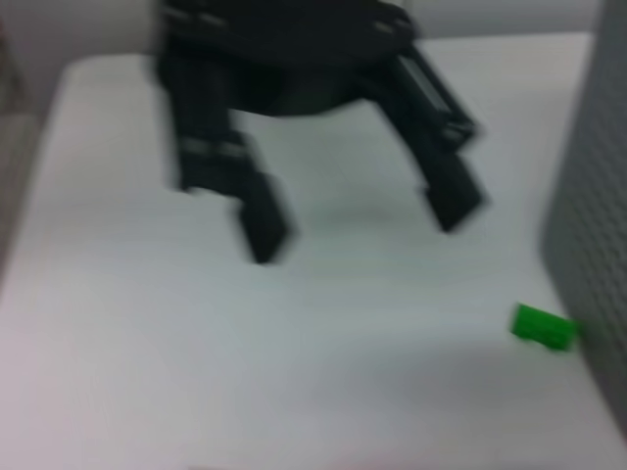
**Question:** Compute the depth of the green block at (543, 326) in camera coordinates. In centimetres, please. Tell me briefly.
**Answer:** The distance from the camera to the green block at (543, 326) is 31.0 centimetres.

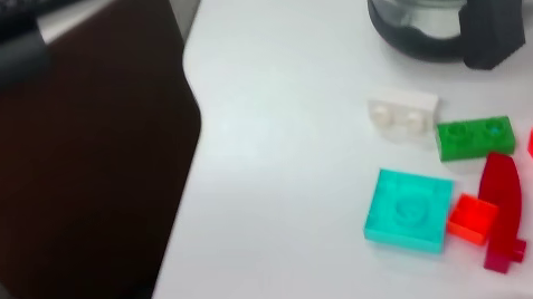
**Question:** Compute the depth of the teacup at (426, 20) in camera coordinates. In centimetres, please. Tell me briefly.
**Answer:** The distance from the camera to the teacup at (426, 20) is 30.8 centimetres.

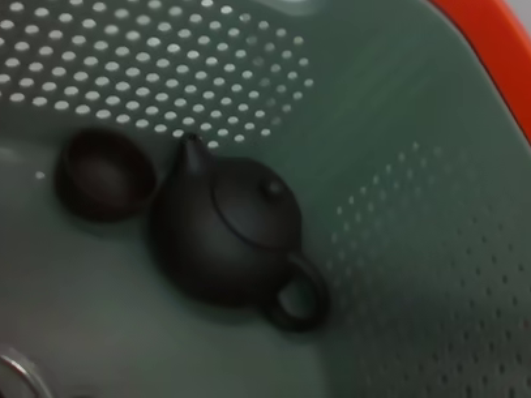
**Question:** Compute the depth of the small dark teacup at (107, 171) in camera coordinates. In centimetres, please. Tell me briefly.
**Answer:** The distance from the camera to the small dark teacup at (107, 171) is 38.1 centimetres.

